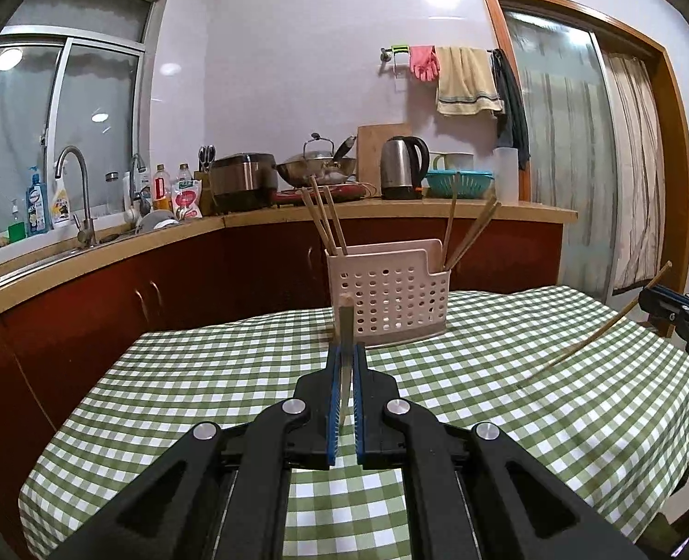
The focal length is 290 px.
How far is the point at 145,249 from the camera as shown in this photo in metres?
0.59

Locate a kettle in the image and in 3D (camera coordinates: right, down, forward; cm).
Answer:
(403, 166), at (20.0, -38.7, 91.1)

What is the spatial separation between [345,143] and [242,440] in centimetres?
84.9

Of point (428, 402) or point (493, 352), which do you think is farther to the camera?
point (493, 352)

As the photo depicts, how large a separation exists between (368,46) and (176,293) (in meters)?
1.39

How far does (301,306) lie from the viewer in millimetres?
943

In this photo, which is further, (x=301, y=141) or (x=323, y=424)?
(x=301, y=141)

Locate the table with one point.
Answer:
(171, 398)

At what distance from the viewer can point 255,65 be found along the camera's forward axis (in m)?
1.24

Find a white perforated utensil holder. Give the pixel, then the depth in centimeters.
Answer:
[388, 297], 40.1 centimeters

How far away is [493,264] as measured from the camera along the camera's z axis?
0.74 m

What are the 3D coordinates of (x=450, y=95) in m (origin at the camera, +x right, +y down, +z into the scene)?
(0.464, -0.820, 1.010)

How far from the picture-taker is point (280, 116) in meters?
1.30

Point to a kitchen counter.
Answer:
(393, 210)

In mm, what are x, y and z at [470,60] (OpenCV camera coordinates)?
(556, -980, 898)

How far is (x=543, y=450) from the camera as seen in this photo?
0.19 m

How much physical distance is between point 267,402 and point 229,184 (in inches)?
36.03

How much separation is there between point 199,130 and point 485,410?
6.078 ft

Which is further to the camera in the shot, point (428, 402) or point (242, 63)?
point (242, 63)

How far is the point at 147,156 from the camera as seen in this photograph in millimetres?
1089

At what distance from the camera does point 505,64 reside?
860 mm
